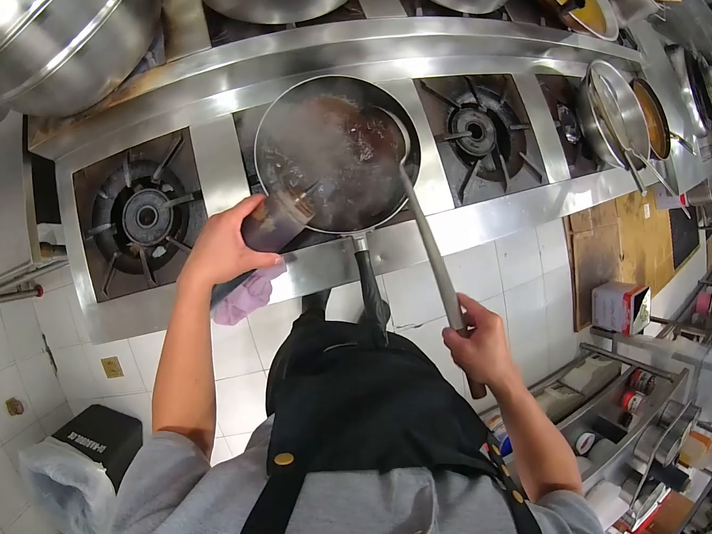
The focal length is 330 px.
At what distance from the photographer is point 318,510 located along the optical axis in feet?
0.586

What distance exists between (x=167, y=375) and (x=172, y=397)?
0.029 meters

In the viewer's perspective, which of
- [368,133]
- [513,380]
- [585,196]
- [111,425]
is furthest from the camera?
[111,425]

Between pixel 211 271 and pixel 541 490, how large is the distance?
0.511 metres

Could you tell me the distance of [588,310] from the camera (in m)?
1.670

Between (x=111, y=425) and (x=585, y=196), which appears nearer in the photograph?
(x=585, y=196)

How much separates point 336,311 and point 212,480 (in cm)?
114.6

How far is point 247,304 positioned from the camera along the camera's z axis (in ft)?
1.906

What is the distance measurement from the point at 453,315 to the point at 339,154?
0.337 meters

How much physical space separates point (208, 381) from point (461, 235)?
58.4 centimetres

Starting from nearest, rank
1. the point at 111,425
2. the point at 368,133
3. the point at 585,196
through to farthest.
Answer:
1. the point at 368,133
2. the point at 585,196
3. the point at 111,425

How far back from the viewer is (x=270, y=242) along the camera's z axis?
42.0cm

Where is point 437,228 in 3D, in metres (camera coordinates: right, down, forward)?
(0.177, -0.081, 0.699)

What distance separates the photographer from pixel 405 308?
1.472 metres

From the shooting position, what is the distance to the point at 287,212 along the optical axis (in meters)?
0.408

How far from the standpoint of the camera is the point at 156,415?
12.49 inches

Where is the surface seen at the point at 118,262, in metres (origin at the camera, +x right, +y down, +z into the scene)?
(-0.475, -0.004, 0.547)

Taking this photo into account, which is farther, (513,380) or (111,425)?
(111,425)

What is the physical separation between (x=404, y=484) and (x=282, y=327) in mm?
1141

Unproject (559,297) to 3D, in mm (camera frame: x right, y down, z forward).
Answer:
(1158, 177, 1613)

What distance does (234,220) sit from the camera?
386mm

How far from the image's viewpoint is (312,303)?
4.382ft
